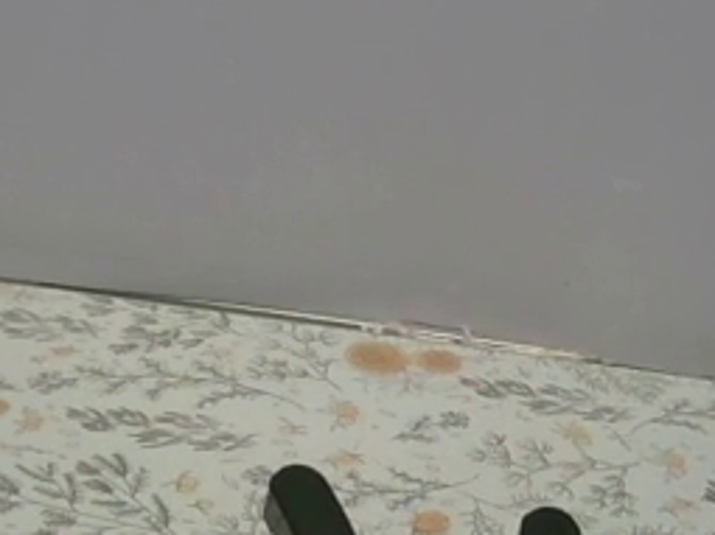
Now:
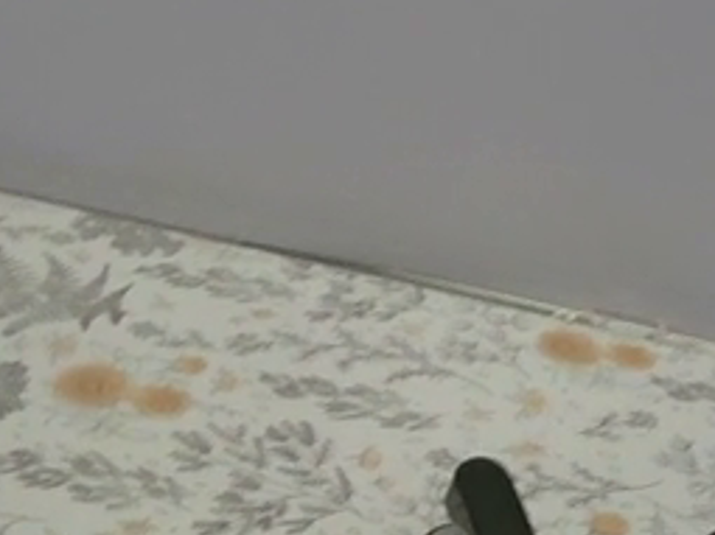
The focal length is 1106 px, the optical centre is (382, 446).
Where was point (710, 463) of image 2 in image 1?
[524, 454]
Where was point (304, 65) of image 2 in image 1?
[84, 98]
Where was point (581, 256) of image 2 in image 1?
[381, 269]
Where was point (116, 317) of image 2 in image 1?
out of view
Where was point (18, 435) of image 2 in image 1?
out of view
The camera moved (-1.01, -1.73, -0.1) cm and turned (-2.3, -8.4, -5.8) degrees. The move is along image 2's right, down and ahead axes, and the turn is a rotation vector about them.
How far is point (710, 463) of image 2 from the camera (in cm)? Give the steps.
Match in image 1: (524, 454)
Lens distortion: small
Without the rotation = (524, 454) rotated by (2.3, 8.4, 5.8) degrees = (694, 432)
Parallax in y = 432 - 463 = -31 px
Pixels from centre = 432 - 446 = -14 px
Depth = (focal length · move down - pixels from centre · move ahead) / parallax = (1106 · (-1.73) - (-14) · (-0.1)) / (-31) = (-1913.38 - 1.4) / (-31) = -1914.78 / (-31) = 61.8 cm
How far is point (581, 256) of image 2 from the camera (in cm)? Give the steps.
Match in image 1: (381, 269)
Lens distortion: small
Without the rotation = (381, 269) rotated by (2.3, 8.4, 5.8) degrees = (565, 230)
Parallax in y = 230 - 256 = -26 px
Pixels from centre = 230 - 446 = -216 px
Depth = (focal length · move down - pixels from centre · move ahead) / parallax = (1106 · (-1.73) - (-216) · (-0.1)) / (-26) = (-1913.38 - 21.6) / (-26) = -1934.98 / (-26) = 74.4 cm
